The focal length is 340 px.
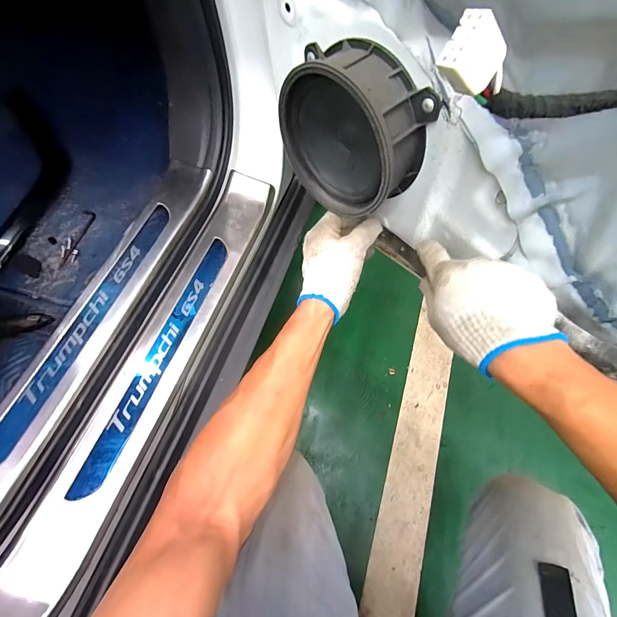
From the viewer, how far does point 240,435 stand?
1.008 feet

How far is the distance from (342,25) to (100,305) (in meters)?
0.414

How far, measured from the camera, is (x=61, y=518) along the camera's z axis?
0.372m

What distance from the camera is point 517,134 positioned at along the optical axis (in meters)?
0.278

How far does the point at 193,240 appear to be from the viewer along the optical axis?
0.526 metres

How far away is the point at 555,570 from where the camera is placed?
398 millimetres

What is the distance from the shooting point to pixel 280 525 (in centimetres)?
42.9

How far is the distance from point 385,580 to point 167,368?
0.594 m

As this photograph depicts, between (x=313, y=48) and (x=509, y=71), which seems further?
(x=313, y=48)

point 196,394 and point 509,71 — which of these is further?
point 196,394

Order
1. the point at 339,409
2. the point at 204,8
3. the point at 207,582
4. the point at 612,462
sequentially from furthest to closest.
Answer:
1. the point at 339,409
2. the point at 204,8
3. the point at 207,582
4. the point at 612,462

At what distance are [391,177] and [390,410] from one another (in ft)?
2.075

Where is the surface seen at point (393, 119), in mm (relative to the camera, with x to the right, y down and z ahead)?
(74, -165, 298)

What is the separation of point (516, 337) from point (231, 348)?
41.5 cm

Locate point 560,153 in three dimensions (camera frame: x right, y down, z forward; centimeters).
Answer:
(19.7, -12.1, 26.5)

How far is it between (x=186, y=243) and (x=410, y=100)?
35.6 cm

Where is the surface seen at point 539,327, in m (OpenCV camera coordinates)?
(0.183, 0.015, 0.270)

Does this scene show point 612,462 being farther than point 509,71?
No

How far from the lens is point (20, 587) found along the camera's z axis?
0.338 metres

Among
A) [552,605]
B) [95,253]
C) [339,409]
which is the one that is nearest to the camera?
[552,605]

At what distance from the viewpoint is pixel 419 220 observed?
1.295ft

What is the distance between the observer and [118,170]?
0.699 m

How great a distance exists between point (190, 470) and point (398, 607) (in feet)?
2.001
